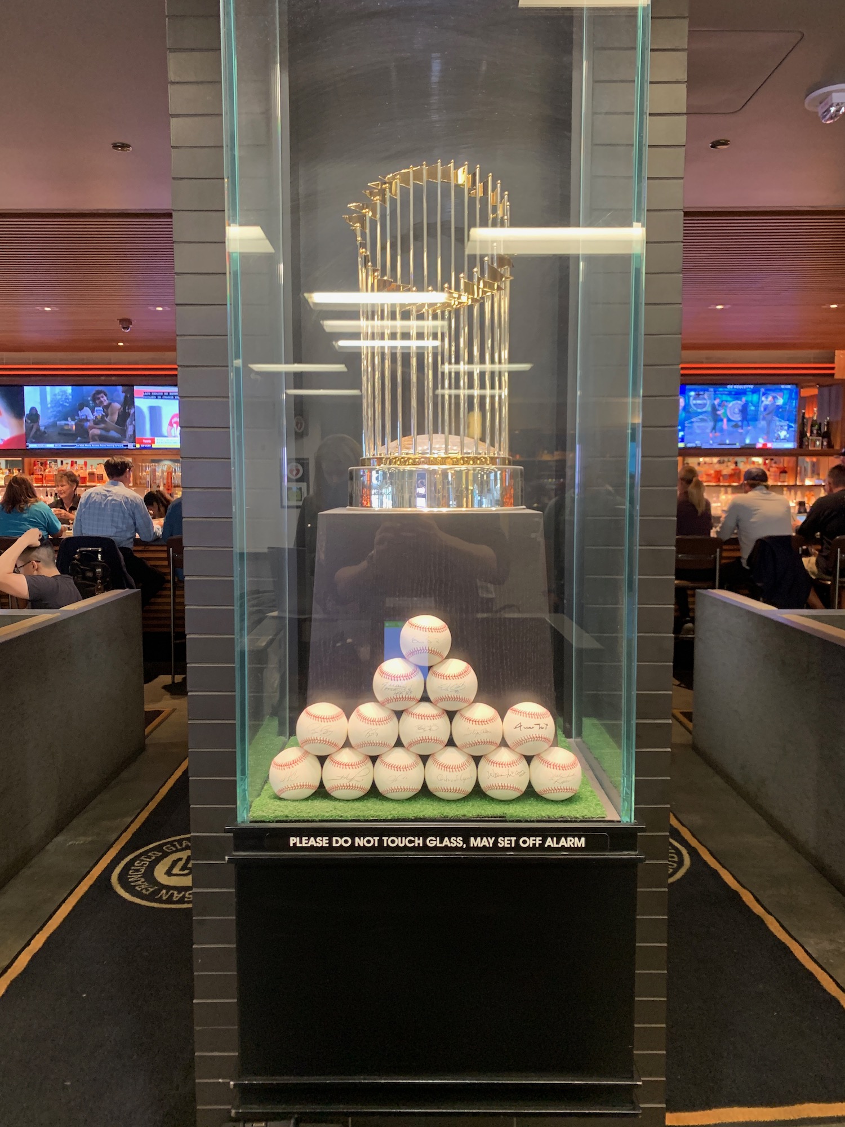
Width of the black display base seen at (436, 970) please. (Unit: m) About 0.529 m
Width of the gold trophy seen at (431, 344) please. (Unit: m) About 0.262 m
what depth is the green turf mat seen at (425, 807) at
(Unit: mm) About 1467 mm
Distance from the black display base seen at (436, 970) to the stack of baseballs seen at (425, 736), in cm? About 31.3 cm
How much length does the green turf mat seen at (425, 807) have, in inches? About 19.1 in
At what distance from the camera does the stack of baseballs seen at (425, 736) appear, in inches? About 58.7 in
